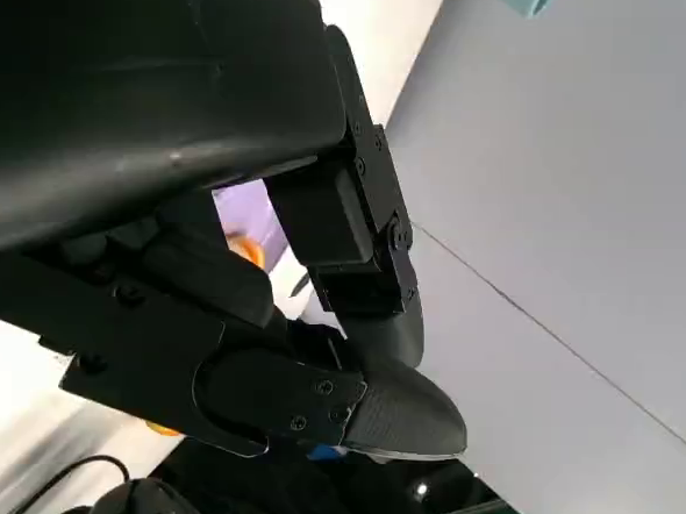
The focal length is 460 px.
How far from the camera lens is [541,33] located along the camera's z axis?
39.0cm

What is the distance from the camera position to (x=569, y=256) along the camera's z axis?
0.487 m

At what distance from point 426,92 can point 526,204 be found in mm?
160

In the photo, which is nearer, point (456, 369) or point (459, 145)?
point (459, 145)

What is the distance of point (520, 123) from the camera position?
445 mm

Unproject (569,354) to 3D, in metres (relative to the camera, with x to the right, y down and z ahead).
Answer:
(0.273, 0.118, 0.543)

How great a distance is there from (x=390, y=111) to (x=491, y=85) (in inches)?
4.61

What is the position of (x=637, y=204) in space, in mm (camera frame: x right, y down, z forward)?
(277, -50, 421)

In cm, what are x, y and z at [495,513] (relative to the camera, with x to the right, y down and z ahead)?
(70.2, 118.4, 206.1)

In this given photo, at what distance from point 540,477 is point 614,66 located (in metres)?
0.589

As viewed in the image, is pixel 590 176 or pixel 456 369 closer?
pixel 590 176

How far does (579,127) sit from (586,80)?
42 mm

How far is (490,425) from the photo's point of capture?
0.687 meters

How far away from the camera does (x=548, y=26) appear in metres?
0.384

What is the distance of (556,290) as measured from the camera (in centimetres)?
51.5

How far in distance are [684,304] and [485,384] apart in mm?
285

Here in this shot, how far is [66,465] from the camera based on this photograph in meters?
0.390

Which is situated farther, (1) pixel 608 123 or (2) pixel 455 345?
(2) pixel 455 345

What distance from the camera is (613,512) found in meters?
0.630

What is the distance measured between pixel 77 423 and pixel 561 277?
485mm

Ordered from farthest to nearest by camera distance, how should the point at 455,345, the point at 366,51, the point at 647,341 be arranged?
the point at 455,345 > the point at 647,341 > the point at 366,51

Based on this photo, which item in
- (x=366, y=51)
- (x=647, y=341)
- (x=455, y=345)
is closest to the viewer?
(x=366, y=51)

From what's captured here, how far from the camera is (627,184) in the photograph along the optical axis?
1.372ft
